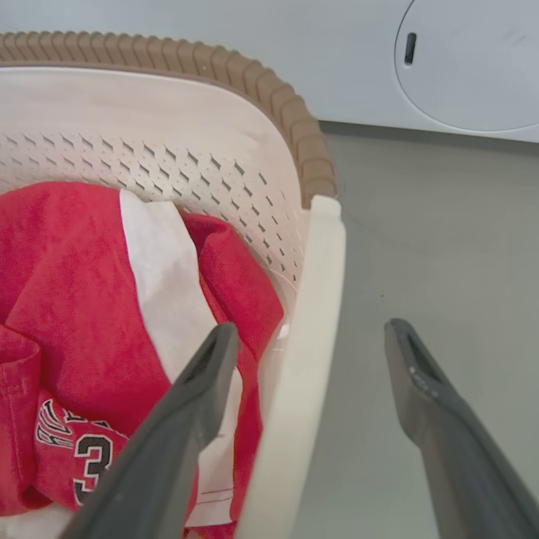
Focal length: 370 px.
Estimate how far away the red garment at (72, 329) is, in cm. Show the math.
Physical size ≈ 16.7 cm
Edge pixels: (41, 505), (98, 186)
Size in pixels = √((98 − 41)² + (505 − 186)²) = 324 px
Depth = focal length × physical size ÷ size in pixels = 370 × 16.7 ÷ 324 = 19.1 cm
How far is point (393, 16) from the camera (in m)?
0.195
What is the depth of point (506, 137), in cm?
26.3
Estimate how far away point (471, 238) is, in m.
0.263
